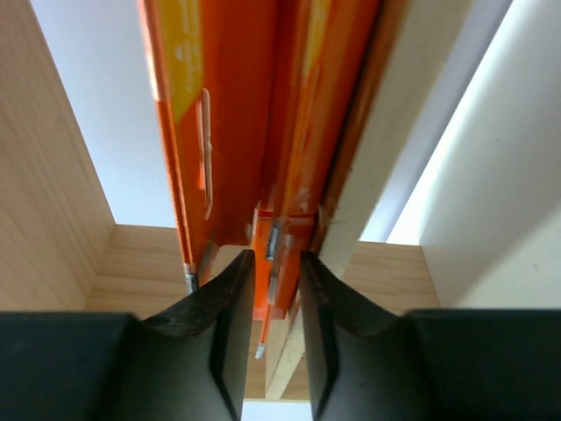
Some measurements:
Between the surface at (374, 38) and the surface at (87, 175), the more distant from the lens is the surface at (87, 175).
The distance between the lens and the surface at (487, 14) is 35 centimetres.
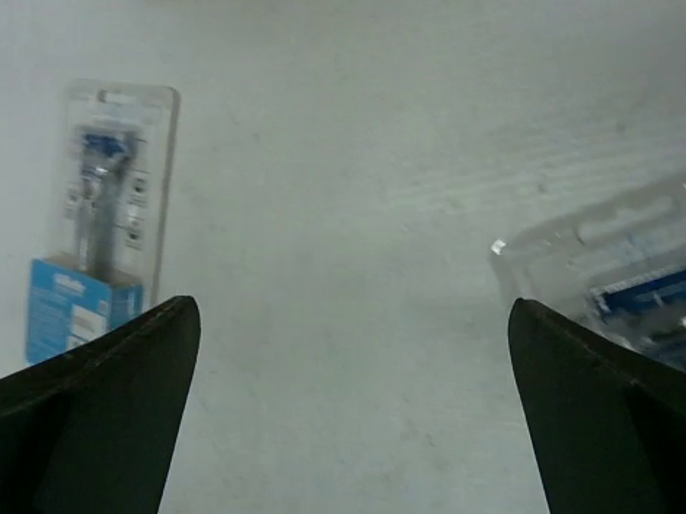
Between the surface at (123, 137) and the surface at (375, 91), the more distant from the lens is the surface at (123, 137).
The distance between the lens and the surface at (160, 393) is 12 centimetres.
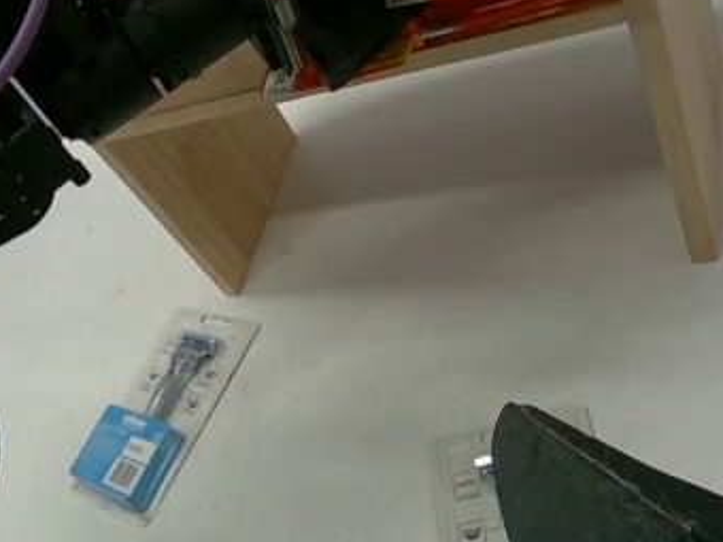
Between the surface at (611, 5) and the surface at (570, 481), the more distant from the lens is the surface at (611, 5).
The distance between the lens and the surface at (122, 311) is 81 centimetres.
